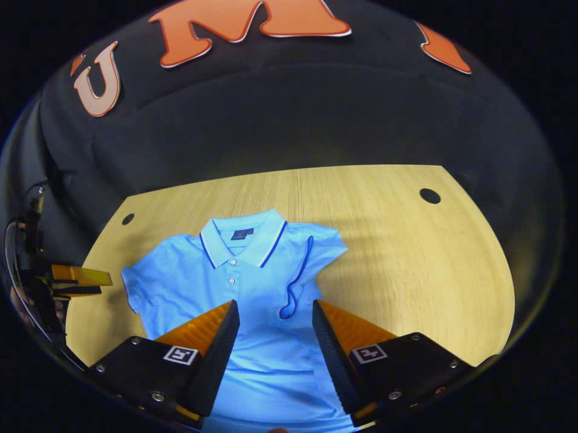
Input: shirt visible? Return a boolean.
Output: true
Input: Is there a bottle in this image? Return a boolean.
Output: false
